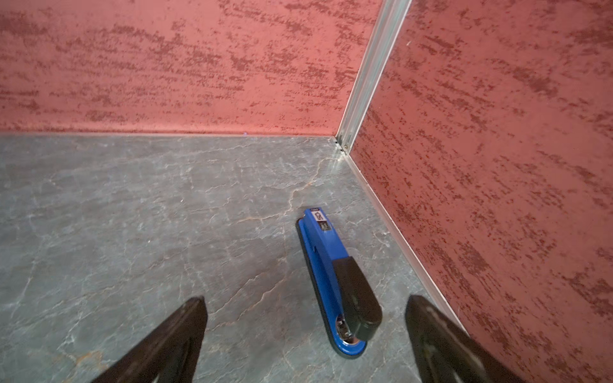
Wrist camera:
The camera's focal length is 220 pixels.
> Is the blue stapler at <339, 281> leftward or rightward of the gripper?
A) right B) left
A
> What's the camera depth reading for the blue stapler at <339, 281>?
A) 8 in B) 5 in
A
